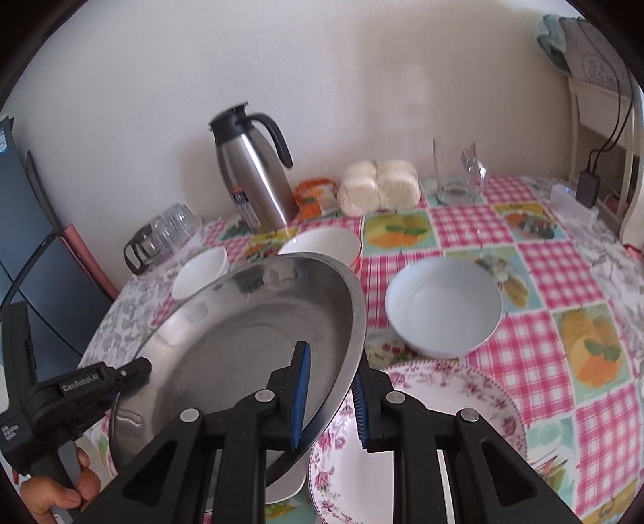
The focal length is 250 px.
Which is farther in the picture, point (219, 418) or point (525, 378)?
point (525, 378)

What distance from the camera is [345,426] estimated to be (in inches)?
7.63

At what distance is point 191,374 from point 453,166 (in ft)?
1.579

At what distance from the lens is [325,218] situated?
47.5cm

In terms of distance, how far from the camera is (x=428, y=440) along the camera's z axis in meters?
0.054

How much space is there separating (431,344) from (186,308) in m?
0.242

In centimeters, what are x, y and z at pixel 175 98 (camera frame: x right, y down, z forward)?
(-41.4, -50.6, 43.6)

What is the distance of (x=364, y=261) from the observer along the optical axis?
357 millimetres

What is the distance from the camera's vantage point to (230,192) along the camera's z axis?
46.0cm

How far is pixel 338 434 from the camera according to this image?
0.189 metres

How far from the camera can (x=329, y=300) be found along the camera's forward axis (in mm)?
174

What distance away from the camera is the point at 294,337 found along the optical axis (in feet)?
0.569

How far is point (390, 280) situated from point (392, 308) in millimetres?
97

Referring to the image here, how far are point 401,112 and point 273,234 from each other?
392mm

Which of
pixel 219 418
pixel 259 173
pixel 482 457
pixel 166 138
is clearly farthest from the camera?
pixel 166 138

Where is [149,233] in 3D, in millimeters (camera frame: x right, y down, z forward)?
(-514, -147, 576)

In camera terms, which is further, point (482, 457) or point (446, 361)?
point (446, 361)

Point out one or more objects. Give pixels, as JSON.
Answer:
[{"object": "bench", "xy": [597, 114]}]
